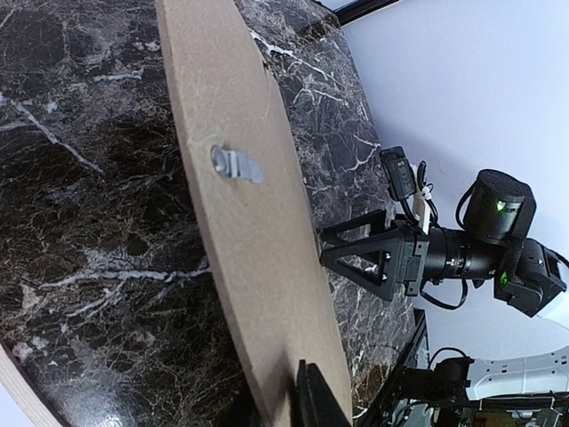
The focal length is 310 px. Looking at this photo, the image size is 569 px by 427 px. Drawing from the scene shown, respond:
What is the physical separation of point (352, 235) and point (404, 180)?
0.138m

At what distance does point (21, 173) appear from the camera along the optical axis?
0.144 meters

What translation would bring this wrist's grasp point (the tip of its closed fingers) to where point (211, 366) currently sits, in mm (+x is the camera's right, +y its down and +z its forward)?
(-57, 72, 136)

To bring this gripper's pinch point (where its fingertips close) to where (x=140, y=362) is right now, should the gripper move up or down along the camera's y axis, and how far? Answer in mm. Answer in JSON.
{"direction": "down", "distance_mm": 52}

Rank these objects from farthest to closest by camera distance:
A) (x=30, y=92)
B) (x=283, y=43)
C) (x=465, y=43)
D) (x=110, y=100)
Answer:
(x=465, y=43) > (x=283, y=43) > (x=110, y=100) > (x=30, y=92)

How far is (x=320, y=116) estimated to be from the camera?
414mm

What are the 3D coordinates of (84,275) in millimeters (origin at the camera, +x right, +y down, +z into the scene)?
(-125, 39, 169)

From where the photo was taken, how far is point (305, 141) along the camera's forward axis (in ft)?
1.229

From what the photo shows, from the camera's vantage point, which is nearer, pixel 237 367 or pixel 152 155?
pixel 152 155

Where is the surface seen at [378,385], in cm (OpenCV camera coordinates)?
(17.3, 29.2, 44.6)

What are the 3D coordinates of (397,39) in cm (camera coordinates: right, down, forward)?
(26.4, -38.1, 55.5)

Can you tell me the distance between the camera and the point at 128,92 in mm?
207

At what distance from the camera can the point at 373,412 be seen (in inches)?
16.48

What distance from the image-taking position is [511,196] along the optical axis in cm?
22.4

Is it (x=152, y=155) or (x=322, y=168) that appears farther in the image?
(x=322, y=168)

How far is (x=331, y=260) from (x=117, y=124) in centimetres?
22.3

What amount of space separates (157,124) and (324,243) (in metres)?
0.238

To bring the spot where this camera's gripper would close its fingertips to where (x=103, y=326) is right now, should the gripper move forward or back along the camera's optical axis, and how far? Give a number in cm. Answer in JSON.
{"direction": "forward", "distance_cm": 7.9}

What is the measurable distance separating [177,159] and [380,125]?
52.5 cm

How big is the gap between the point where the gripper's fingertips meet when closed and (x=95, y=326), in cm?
14.5

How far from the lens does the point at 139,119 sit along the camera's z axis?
0.698ft

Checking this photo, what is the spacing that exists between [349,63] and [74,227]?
54.9 cm

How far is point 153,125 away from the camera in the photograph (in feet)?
0.728

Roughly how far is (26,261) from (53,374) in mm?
73

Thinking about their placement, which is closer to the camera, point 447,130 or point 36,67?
point 36,67

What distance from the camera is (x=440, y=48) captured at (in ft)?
1.656

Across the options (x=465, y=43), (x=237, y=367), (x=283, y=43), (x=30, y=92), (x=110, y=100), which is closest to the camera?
(x=30, y=92)
